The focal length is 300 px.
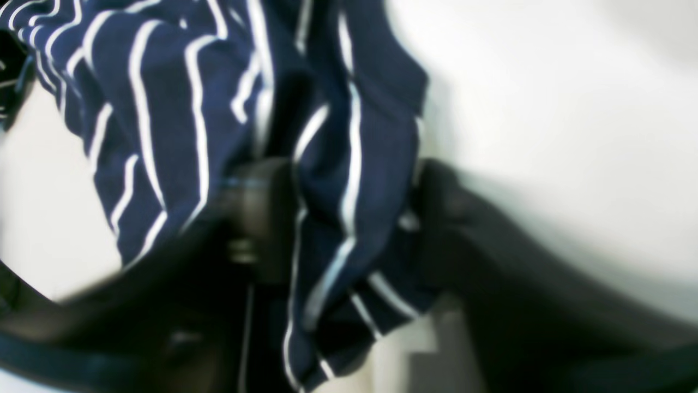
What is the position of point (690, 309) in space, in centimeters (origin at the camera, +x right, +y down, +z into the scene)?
(10.0, 3.3, 8.5)

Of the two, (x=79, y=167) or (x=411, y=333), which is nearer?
(x=411, y=333)

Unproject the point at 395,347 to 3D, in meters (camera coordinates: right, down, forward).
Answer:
(0.016, 0.053, 0.106)

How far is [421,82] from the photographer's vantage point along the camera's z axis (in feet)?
0.349

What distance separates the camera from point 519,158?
0.102 metres

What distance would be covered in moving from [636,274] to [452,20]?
0.341 feet

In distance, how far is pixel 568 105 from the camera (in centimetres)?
9.7

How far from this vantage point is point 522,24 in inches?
4.02

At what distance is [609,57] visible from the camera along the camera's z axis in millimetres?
93

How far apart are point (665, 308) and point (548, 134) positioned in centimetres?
6.2

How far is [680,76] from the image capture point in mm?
87

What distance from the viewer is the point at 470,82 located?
108 mm

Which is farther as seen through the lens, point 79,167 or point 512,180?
point 79,167

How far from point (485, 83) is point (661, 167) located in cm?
5.8

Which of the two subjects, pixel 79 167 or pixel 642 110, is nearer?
pixel 642 110

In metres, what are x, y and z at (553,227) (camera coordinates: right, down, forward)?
(0.067, 0.010, 0.099)

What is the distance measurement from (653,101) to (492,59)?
49 millimetres

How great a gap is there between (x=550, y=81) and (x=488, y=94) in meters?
0.019

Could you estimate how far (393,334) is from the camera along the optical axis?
0.347ft

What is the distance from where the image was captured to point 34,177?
8.86 inches

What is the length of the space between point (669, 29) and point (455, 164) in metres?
0.073
